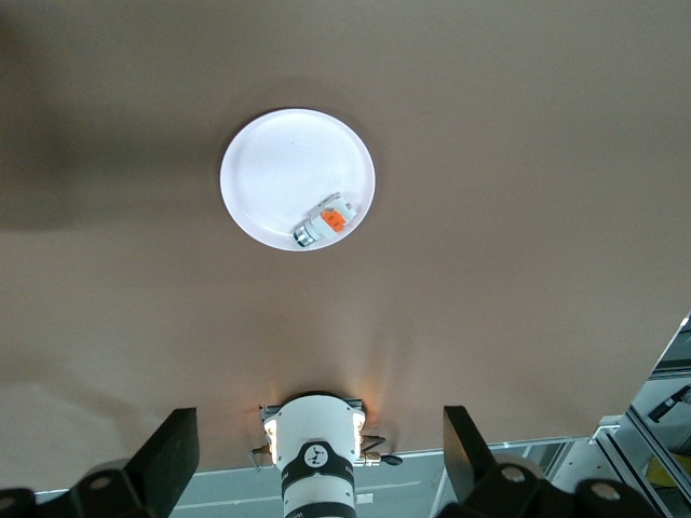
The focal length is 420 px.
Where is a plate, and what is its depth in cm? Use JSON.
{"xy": [296, 157], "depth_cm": 49.8}
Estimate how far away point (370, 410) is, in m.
0.803
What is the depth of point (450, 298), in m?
0.659
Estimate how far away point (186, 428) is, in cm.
13.9
